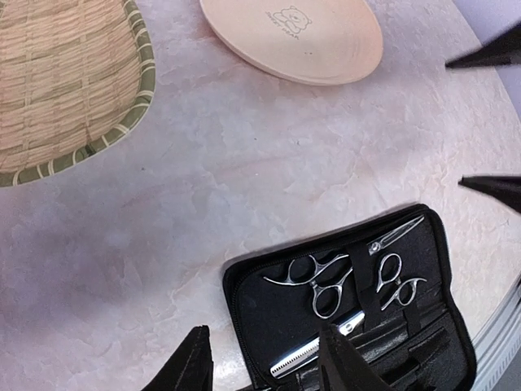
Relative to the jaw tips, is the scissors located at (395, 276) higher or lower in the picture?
Higher

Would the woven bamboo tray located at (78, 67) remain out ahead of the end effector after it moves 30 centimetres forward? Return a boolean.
False

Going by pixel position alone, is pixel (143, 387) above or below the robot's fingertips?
Below

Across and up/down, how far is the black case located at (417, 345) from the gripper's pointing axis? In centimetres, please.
14.7 centimetres to the right, 13.7 centimetres down

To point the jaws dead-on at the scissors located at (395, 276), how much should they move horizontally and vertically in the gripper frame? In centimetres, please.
11.8 centimetres to the right, 7.7 centimetres down

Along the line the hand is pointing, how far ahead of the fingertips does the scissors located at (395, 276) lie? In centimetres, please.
Around 11.1 centimetres

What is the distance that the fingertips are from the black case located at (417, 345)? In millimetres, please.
Around 214 millimetres

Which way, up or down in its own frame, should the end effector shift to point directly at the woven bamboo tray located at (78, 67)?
Up

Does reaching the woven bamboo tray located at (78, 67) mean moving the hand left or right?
Left

